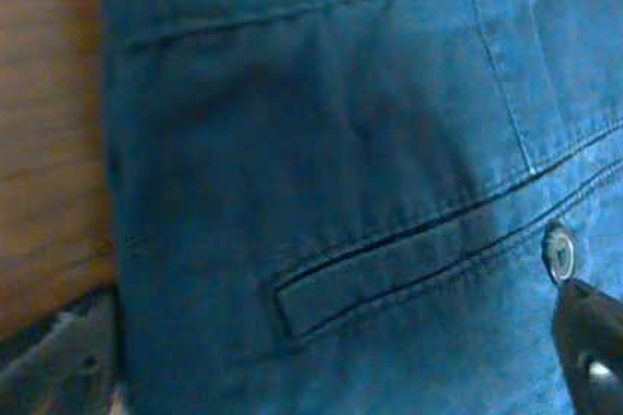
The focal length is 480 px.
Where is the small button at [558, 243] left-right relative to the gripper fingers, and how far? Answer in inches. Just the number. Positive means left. -2.2
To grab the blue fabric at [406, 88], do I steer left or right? right
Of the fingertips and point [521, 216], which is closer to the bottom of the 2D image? the fingertips
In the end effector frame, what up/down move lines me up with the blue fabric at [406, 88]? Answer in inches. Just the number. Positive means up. +1.4
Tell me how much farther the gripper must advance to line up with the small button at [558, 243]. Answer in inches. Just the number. 1.2
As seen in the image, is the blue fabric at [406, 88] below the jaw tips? no
